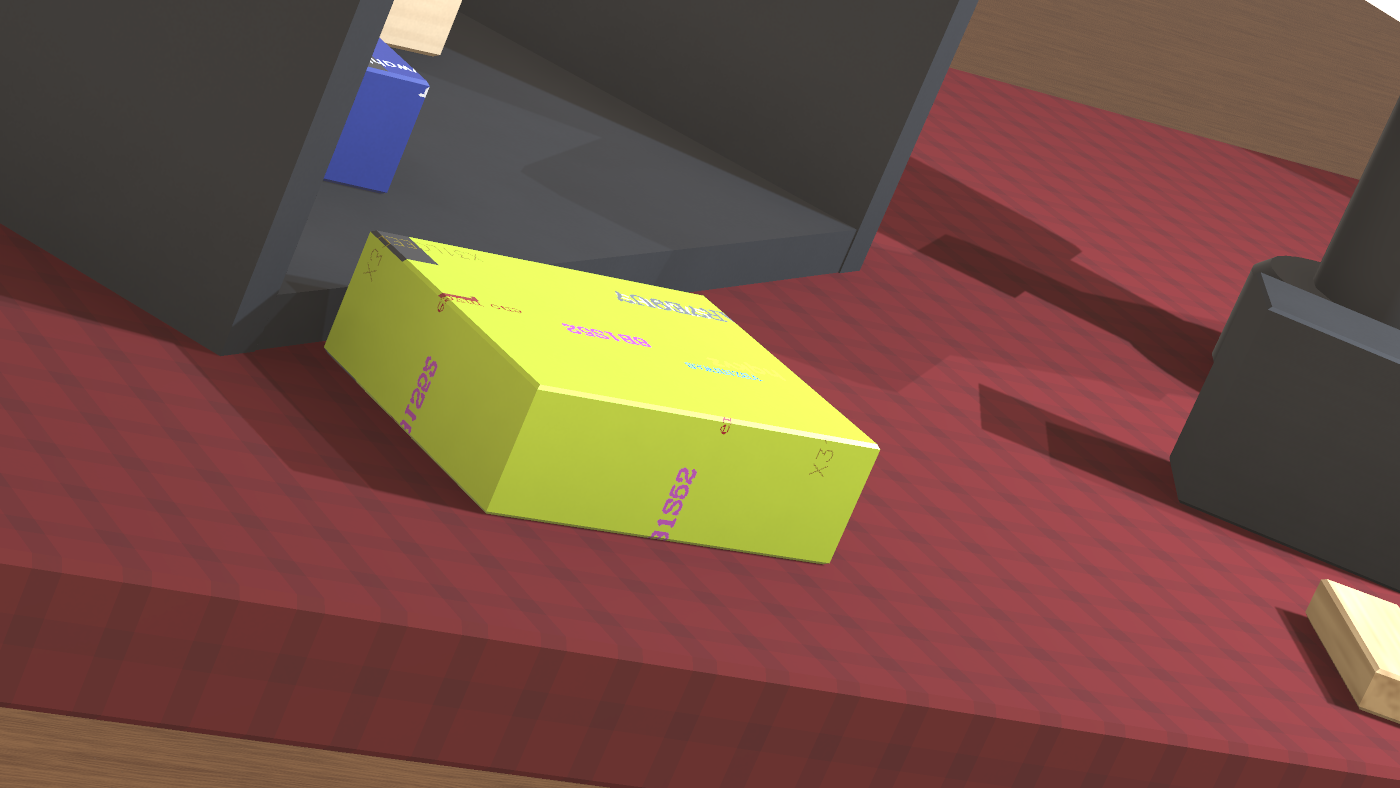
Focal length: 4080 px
Estimate the true distance between the block near (1361, 644) and the box near (598, 401). No need to be exact. Reply in plain English.
About 0.22 m apart.
Is the block near (1361, 644) at less than 1.9 m from the camera?
yes
Ranking point (433, 61) and the box near (598, 401) by distance from the camera, which comes out farther? Reply in plain English.
Point (433, 61) is farther.
Let me know the depth of point (1299, 273). No need to be exact. Reply in plain English.
It's roughly 1.15 m from the lens.
Please estimate how far point (137, 107) lies from point (747, 764). No need to be exact. Reply in plain English.
Approximately 0.18 m.
How long would a straight line from point (307, 254) to point (433, 61) be? No need to be exact. Reply in plain English.
Approximately 0.21 m.
So how far away from us is point (307, 254) in this picture? No need to be exact. Reply in plain English.
Its depth is about 0.87 m.
